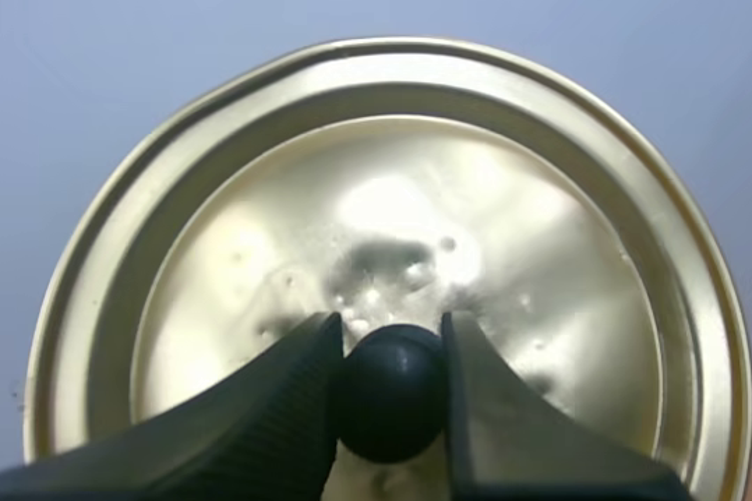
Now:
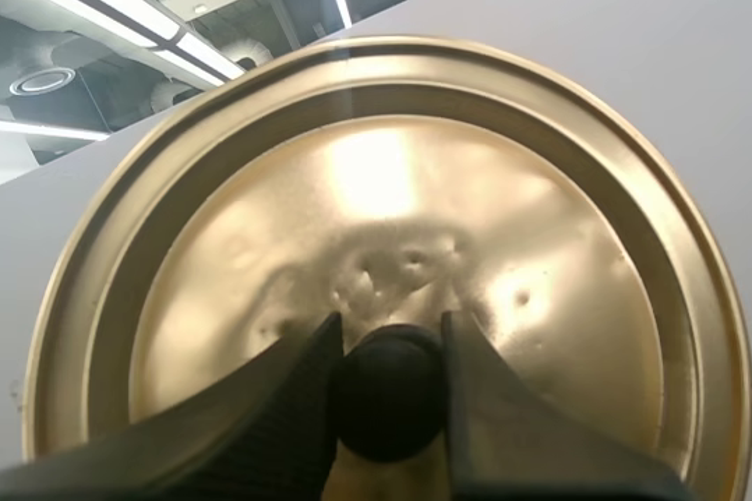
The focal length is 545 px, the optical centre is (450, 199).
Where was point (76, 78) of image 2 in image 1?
out of view
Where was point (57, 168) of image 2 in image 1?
out of view
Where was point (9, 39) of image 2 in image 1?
out of view
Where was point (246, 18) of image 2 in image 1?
out of view
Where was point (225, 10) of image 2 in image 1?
out of view
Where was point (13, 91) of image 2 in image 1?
out of view
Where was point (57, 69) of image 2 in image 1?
out of view
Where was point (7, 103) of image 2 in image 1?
out of view
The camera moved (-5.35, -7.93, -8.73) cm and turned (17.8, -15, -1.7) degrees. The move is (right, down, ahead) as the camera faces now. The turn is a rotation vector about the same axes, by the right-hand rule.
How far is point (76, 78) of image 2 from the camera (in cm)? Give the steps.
Same point in image 1: out of view, so can't triangulate
Estimated depth ≈ 211.5 cm
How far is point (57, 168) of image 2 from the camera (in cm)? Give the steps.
Same point in image 1: out of view, so can't triangulate
Estimated depth ≈ 38.9 cm
